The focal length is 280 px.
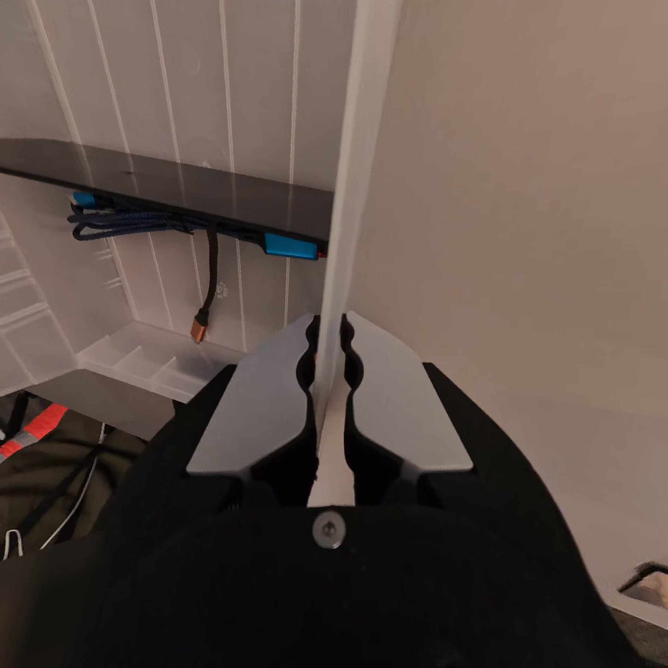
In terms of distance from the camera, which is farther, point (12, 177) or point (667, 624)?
point (667, 624)

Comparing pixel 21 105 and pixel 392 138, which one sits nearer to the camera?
pixel 392 138

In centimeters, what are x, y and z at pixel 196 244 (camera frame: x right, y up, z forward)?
(-9.2, 6.0, 18.7)

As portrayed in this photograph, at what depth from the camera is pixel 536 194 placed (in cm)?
12.6

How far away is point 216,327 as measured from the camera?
0.224 meters

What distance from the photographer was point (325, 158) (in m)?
0.140

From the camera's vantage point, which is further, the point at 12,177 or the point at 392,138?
the point at 12,177

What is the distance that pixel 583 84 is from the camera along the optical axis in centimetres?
10.4

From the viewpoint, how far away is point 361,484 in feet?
0.871

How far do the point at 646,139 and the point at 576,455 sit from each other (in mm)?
188

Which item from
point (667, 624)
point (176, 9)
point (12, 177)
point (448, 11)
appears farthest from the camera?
point (667, 624)

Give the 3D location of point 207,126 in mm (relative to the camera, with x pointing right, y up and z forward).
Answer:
(-66, 108, 146)

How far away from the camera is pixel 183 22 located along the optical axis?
126 mm

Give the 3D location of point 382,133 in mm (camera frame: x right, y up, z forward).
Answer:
(22, 92, 129)

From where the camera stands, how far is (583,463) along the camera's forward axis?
0.198 meters

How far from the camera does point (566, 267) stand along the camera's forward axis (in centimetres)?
13.7

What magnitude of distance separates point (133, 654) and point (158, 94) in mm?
208

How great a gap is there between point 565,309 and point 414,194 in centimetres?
9.9

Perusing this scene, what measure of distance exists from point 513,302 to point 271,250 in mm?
131

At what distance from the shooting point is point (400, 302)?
171 mm

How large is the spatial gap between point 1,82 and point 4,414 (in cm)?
305.9

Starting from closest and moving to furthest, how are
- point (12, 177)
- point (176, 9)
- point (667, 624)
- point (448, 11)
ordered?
point (448, 11)
point (176, 9)
point (12, 177)
point (667, 624)

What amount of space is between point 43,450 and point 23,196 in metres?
0.454
